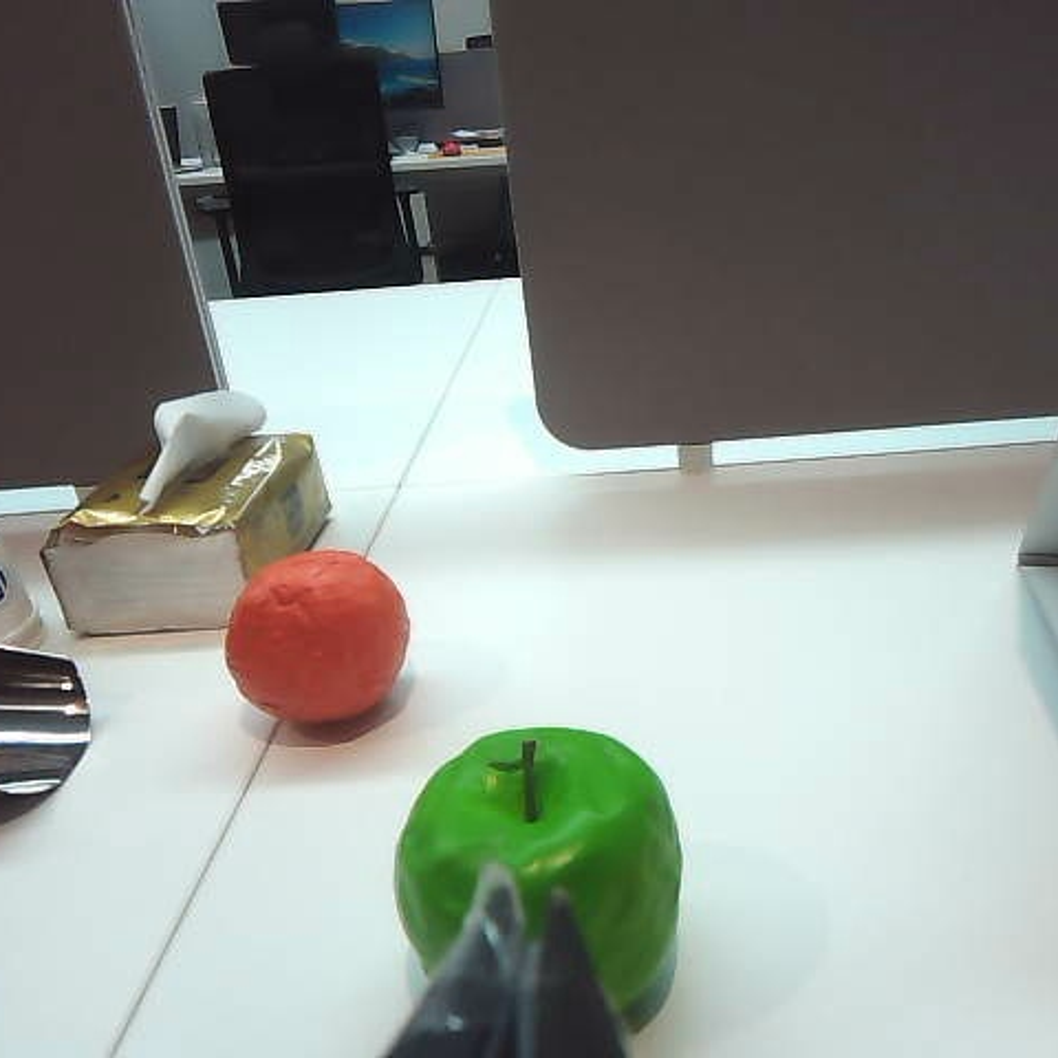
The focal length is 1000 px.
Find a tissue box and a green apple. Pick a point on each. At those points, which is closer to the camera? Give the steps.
Tissue box: at (186, 530), depth ≈ 48.7 cm
Green apple: at (543, 858), depth ≈ 24.7 cm
Comparison: 24.7 < 48.7
Closer to the camera: green apple
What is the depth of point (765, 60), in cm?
55.0
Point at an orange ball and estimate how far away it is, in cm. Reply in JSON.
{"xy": [320, 635], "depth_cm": 38.9}
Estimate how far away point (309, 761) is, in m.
0.404
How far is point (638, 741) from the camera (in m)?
0.401
